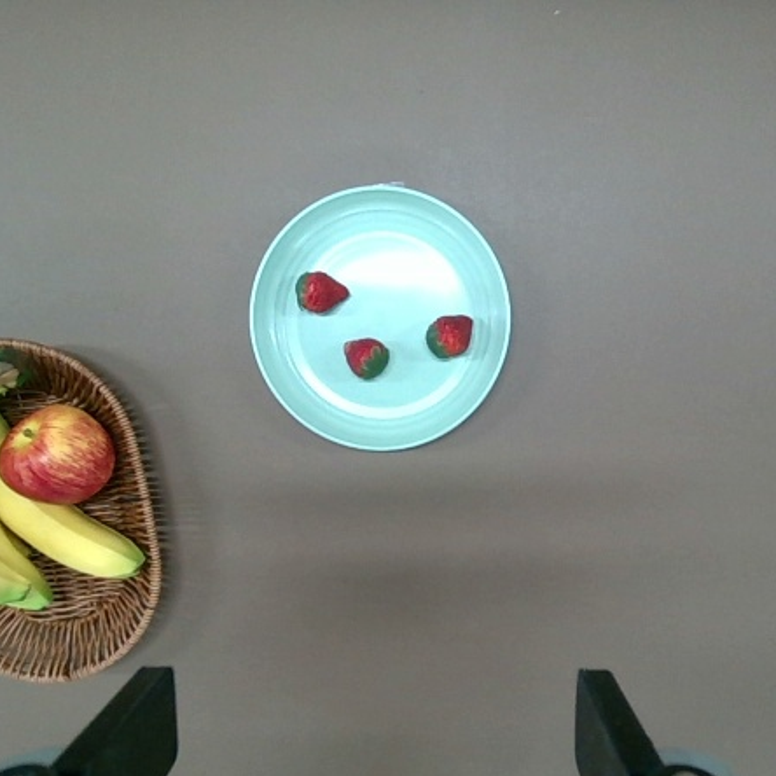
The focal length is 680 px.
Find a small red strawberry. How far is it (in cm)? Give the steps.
Position in the image: (320, 292)
Edge pixels: (297, 280), (335, 305)
Span in the image = √((335 − 297)² + (305 − 280)²) = 45 px
Real span ≈ 3.4 cm
Depth = focal length × real span ÷ span in the image = 680 × 3.4 ÷ 45 = 51.4 cm
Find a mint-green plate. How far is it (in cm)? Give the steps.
Position in the image: (413, 263)
Edge pixels: (380, 186), (380, 450)
Span in the image = 450 − 186 = 264 px
Real span ≈ 20.0 cm
Depth = focal length × real span ÷ span in the image = 680 × 20.0 ÷ 264 = 51.5 cm
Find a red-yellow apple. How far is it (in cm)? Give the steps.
Position in the image: (56, 455)
Edge pixels: (14, 427), (102, 486)
Span in the image = √((102 − 14)² + (486 − 427)²) = 106 px
Real span ≈ 7.6 cm
Depth = focal length × real span ÷ span in the image = 680 × 7.6 ÷ 106 = 48.8 cm
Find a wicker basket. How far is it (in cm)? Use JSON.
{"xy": [95, 621], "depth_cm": 56.6}
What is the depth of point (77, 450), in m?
0.50
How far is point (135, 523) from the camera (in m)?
0.55
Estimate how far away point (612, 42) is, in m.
0.50
